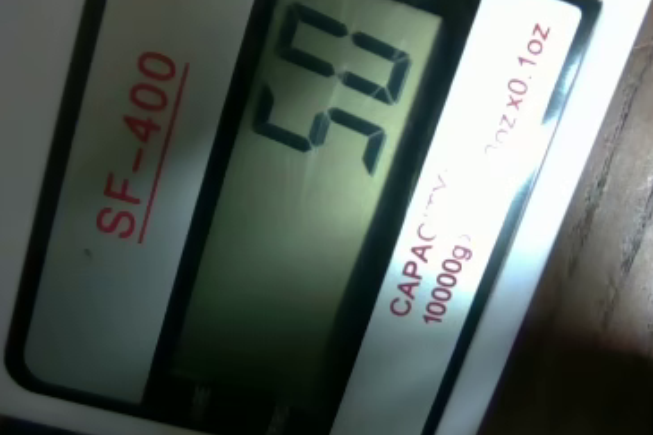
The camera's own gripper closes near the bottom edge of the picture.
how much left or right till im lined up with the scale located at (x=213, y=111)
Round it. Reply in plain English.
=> The lateral shift required before the jaws line up with the scale located at (x=213, y=111) is 2 cm left.
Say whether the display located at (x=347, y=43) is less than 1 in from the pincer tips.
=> no
